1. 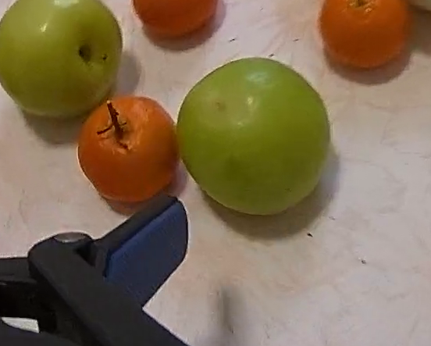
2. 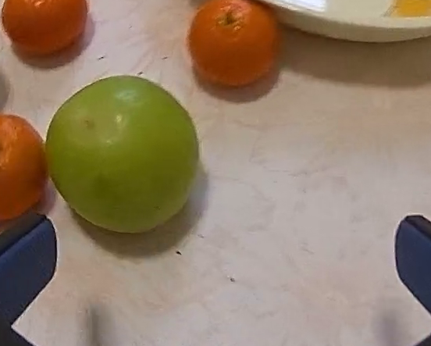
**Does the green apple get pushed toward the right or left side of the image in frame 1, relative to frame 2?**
Right.

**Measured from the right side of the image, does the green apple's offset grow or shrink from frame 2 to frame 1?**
Shrink.

